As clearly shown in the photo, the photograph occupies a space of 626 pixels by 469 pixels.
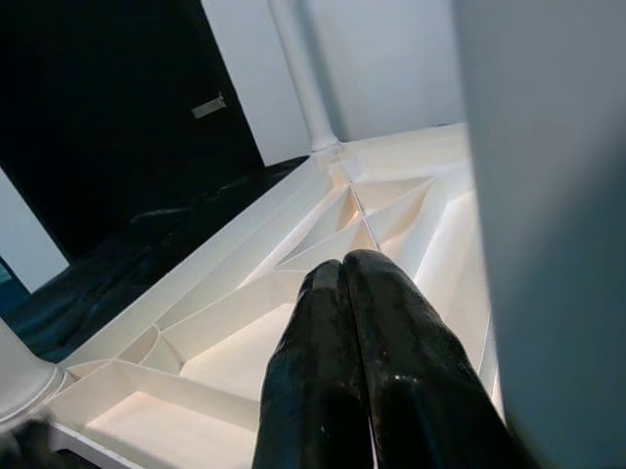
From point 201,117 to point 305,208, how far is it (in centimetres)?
56.7

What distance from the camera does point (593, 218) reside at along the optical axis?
2.89 inches

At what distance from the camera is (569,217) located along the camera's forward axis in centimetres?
7.8

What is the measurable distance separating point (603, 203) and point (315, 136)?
1.797ft

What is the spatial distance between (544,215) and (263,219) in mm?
394

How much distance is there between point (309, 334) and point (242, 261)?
336mm

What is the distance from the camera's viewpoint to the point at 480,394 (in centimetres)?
6.0

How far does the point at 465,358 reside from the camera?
6.6cm

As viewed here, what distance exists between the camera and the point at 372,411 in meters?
0.06

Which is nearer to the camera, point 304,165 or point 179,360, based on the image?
point 179,360

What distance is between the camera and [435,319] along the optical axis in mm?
71

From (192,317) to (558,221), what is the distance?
0.890 ft

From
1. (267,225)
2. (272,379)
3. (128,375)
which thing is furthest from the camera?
(267,225)

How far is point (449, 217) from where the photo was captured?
35.1 cm

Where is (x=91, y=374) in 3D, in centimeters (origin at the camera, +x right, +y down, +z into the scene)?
(-15.3, 10.2, 27.4)

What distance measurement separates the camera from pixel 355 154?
1.794 ft

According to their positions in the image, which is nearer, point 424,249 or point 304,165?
point 424,249

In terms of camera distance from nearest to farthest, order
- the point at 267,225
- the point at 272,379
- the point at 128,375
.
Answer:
the point at 272,379, the point at 128,375, the point at 267,225

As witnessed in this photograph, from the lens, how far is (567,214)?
0.257ft

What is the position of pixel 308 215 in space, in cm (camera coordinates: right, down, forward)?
(-0.6, -1.6, 47.9)

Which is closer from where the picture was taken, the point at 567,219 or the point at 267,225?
the point at 567,219

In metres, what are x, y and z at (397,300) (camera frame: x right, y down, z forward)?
(0.015, 0.013, 0.071)

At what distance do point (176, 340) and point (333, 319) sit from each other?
0.851ft
